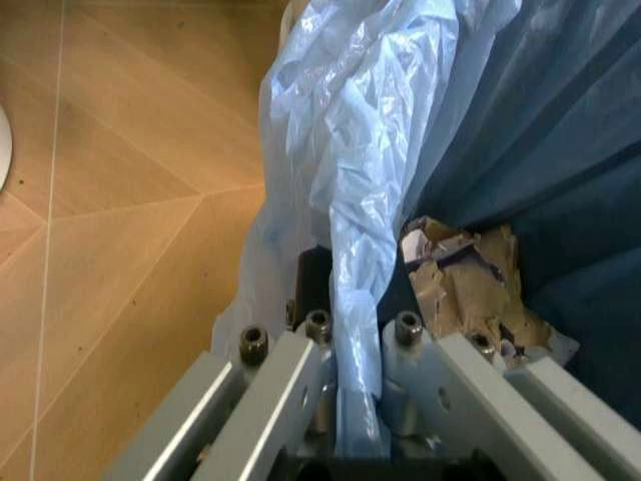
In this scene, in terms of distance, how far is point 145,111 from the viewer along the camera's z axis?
0.533 m

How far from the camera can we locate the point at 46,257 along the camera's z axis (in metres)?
0.402

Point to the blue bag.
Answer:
[346, 200]

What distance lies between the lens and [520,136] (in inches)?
7.78

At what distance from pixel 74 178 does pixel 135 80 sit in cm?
17.8

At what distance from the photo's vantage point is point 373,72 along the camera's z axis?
0.107m

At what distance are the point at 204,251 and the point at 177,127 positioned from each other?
0.188m

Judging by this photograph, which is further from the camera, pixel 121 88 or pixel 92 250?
pixel 121 88

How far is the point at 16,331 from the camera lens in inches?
14.25

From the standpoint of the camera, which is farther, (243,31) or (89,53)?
(243,31)

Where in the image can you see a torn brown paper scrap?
(466, 286)

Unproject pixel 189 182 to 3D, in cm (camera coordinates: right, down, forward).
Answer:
(-19.7, -6.9, 49.2)

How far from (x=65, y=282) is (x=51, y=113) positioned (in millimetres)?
234

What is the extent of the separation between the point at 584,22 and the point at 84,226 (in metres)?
0.525

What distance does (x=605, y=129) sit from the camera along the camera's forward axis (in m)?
0.177

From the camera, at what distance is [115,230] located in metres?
0.436

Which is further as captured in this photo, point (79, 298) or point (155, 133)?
point (155, 133)

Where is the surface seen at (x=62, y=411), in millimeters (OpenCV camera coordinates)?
(-273, 134, 340)

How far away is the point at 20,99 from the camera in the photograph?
492 mm
